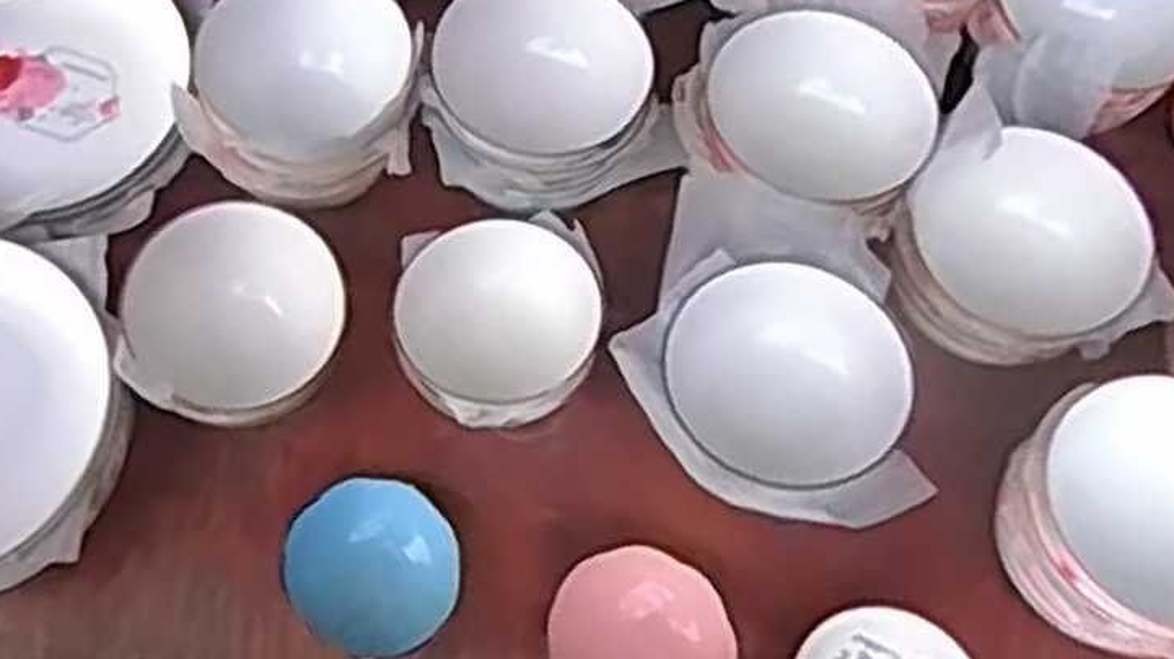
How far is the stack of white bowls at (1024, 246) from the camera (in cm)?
72.2
